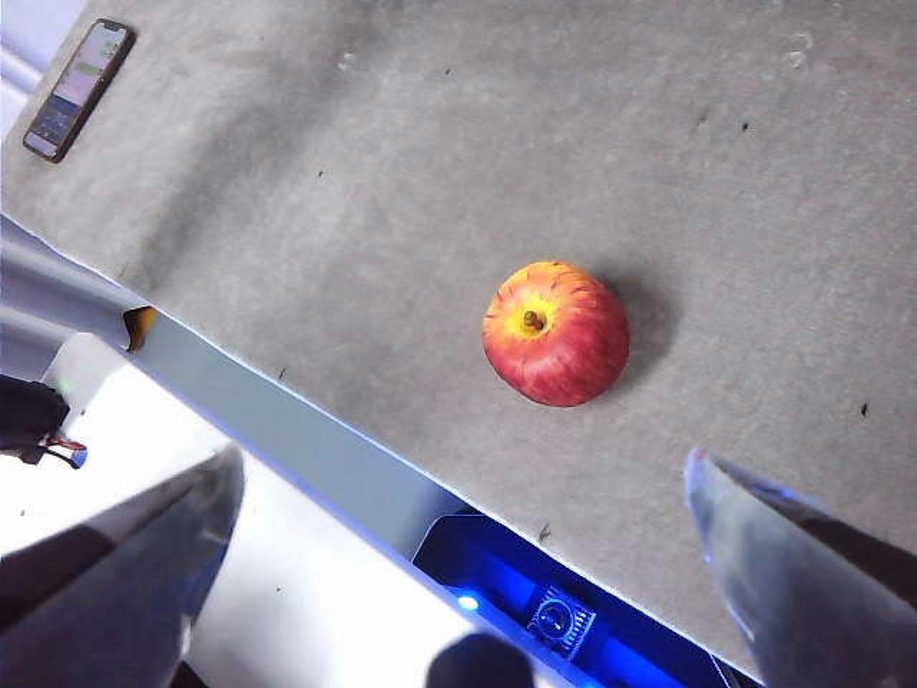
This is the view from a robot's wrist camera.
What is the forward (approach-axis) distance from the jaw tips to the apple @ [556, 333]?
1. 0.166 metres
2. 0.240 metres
1
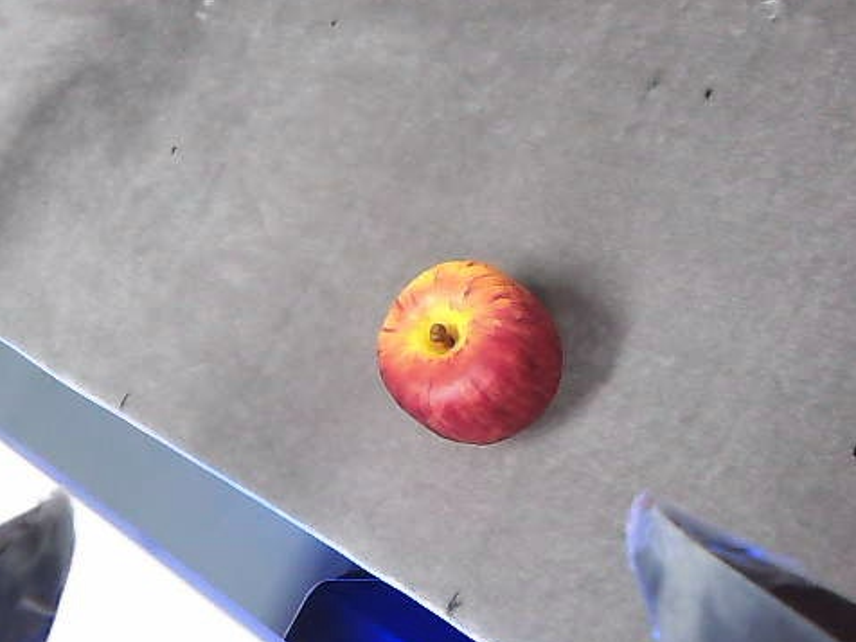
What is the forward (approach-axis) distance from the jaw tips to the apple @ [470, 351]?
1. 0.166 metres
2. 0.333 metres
1
